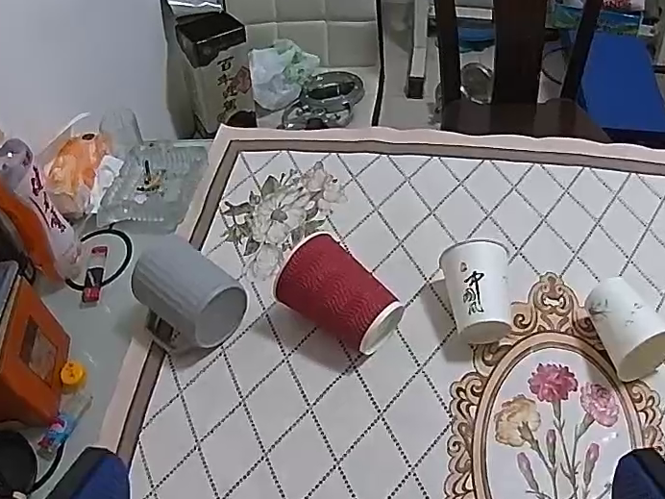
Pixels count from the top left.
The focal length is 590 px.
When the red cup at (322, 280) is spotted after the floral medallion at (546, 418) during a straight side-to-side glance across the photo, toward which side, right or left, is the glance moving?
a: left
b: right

a

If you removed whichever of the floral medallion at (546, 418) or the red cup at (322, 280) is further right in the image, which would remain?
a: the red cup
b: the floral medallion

a

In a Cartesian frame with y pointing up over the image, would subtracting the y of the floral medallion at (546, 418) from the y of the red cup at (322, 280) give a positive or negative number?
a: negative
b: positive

b

